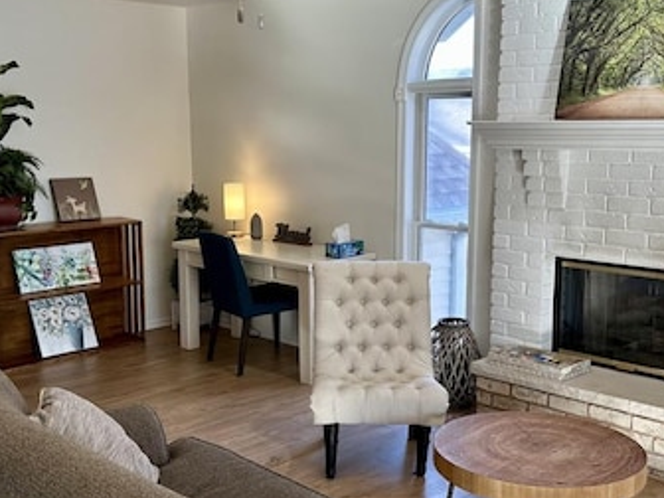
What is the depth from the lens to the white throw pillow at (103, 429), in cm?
225.6
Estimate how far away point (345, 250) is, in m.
5.215
